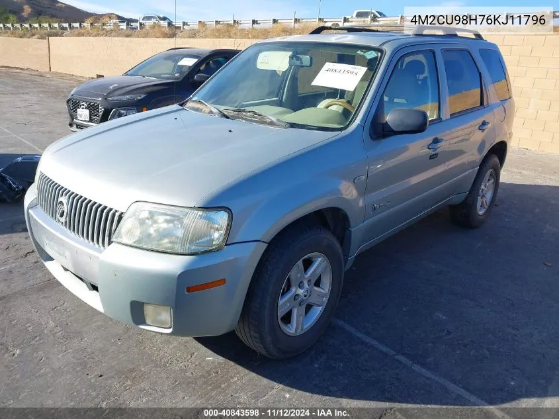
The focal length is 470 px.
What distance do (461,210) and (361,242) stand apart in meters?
2.14

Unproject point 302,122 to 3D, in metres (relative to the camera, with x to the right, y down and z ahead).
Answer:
(0.16, -0.59, 3.17)

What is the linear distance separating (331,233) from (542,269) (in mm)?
2541

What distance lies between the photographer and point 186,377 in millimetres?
2650

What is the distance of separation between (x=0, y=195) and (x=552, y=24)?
10919mm

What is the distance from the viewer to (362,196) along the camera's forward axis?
3.09m

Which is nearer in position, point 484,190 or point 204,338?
point 204,338

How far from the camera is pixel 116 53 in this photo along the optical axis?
79.7 feet

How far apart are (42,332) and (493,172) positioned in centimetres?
466

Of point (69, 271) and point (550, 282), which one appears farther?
point (550, 282)

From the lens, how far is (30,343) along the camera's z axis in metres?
2.88

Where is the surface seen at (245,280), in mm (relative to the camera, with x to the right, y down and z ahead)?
(-169, 355, 2350)

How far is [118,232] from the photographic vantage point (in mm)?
2305

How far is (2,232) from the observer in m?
4.43

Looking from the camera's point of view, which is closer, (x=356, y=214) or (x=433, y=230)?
(x=356, y=214)

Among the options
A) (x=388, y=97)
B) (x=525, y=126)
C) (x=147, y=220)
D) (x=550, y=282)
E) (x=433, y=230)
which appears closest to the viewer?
(x=147, y=220)

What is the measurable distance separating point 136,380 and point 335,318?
4.55 feet

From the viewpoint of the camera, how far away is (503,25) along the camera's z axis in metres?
10.5

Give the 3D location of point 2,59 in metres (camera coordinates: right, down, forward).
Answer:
(-20.17, -10.88, 34.09)

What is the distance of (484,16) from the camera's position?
35.0 ft

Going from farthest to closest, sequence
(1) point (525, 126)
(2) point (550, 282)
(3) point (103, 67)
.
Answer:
(3) point (103, 67) → (1) point (525, 126) → (2) point (550, 282)

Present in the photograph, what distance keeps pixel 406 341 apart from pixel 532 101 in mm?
8264

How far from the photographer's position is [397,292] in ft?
12.2
